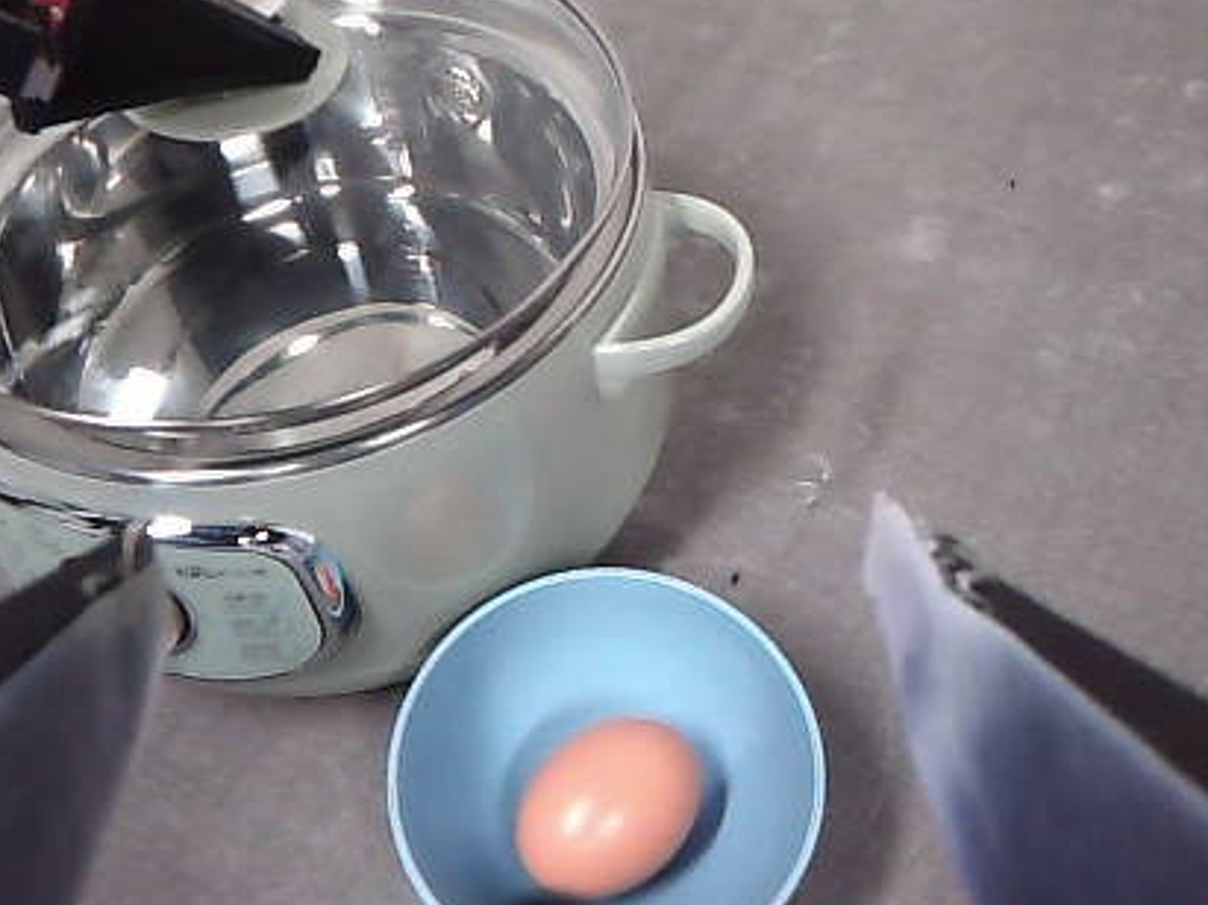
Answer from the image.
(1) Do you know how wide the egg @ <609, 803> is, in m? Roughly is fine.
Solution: Approx. 0.06 meters.
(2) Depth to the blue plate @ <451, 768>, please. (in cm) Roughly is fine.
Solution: Approx. 40 centimeters.
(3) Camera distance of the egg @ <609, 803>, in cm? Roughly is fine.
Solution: Approx. 38 centimeters.
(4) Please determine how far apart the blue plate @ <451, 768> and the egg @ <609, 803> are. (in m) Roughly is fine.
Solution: Approx. 0.05 meters.
